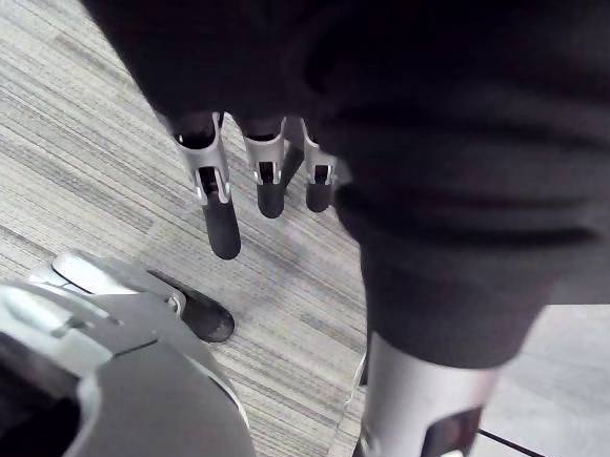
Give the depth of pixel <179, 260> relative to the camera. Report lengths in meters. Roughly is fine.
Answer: Around 0.54 m.
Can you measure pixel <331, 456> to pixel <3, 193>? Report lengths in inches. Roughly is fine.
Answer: Around 28 in.
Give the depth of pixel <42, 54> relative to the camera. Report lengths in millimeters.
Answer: Around 520 mm.
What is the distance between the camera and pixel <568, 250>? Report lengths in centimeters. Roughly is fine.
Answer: Around 5 cm.
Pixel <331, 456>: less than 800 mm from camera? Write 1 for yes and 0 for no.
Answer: 1
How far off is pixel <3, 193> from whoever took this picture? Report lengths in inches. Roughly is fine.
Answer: Around 19 in.
